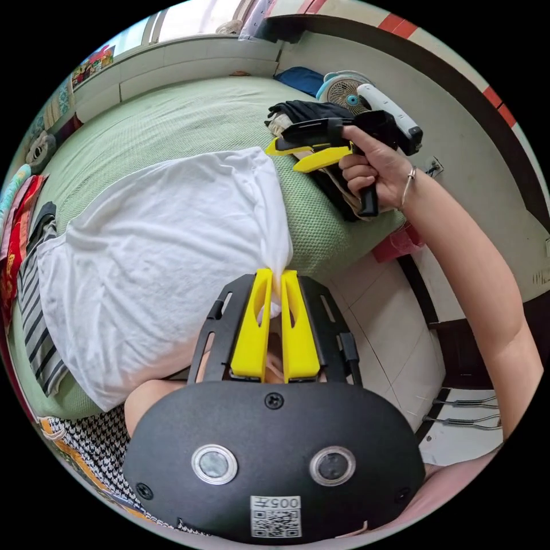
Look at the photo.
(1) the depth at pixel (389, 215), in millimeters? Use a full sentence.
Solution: The distance between the lens and pixel (389, 215) is 415 mm.
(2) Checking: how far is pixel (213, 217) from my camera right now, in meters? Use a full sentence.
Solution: The range from the camera to pixel (213, 217) is 0.259 m.
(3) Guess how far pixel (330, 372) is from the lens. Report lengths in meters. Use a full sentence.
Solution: Relative to the camera, pixel (330, 372) sits at a depth of 0.061 m.
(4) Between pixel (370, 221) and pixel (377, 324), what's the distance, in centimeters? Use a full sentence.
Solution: Pixel (370, 221) and pixel (377, 324) sit about 76.0 cm from each other.
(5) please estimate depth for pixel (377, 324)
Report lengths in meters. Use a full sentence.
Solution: From the viewpoint of this photo, pixel (377, 324) is 0.863 m away.
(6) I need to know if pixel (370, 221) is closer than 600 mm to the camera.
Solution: Yep
